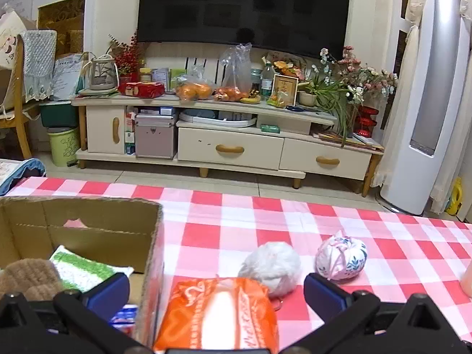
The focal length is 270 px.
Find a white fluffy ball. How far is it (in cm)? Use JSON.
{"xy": [272, 266], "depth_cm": 26.5}
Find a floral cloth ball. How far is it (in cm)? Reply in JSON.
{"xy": [340, 257], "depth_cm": 29.1}
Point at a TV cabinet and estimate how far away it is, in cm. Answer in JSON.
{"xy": [227, 140], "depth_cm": 123.7}
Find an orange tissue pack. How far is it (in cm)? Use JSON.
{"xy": [216, 317], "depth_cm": 17.6}
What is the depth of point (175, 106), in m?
1.179
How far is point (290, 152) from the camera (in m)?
1.258
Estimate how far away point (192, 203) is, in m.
0.430
